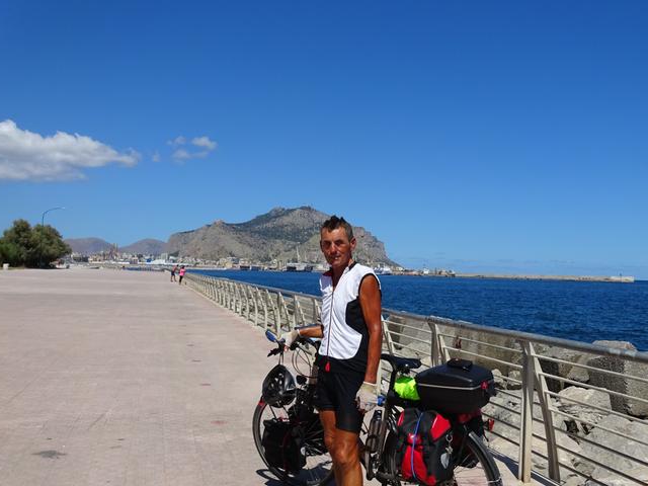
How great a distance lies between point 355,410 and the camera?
154 inches

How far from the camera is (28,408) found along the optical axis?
24.2 ft

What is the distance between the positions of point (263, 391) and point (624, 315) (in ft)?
180

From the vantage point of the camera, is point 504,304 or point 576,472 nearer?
point 576,472

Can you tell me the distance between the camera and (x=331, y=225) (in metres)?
4.05

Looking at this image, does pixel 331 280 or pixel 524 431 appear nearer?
pixel 331 280

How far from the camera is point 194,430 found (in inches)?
260

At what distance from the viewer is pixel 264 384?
5.10 m

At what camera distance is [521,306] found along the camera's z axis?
205 feet

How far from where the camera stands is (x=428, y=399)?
12.6ft

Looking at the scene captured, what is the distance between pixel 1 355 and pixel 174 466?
7031 mm

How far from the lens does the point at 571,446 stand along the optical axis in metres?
8.26

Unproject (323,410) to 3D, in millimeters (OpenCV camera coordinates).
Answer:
(-2, 960, 4075)

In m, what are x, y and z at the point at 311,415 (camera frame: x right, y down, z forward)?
(-0.08, 1.15, 4.75)

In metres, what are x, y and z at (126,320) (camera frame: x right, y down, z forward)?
(-5.19, 2.04, 18.95)

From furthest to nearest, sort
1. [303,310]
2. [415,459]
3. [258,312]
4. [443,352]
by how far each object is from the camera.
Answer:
[258,312] > [303,310] > [443,352] > [415,459]

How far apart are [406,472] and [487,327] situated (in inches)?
86.9

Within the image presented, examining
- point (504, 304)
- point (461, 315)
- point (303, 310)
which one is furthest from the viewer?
point (504, 304)

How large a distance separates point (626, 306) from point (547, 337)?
72.7m

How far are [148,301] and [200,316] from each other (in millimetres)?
8309

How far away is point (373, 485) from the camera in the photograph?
508 cm

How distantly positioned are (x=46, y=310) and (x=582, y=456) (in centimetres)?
1936

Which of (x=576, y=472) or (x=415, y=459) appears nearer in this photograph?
(x=415, y=459)
